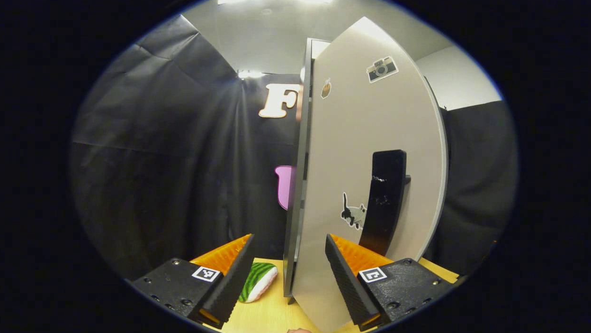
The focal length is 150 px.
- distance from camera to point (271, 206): 92.1 centimetres.
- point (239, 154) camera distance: 91.7 centimetres.
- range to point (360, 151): 17.2 centimetres.
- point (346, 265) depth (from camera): 7.6 centimetres.
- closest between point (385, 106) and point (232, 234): Point (385, 106).
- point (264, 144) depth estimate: 92.4 centimetres.
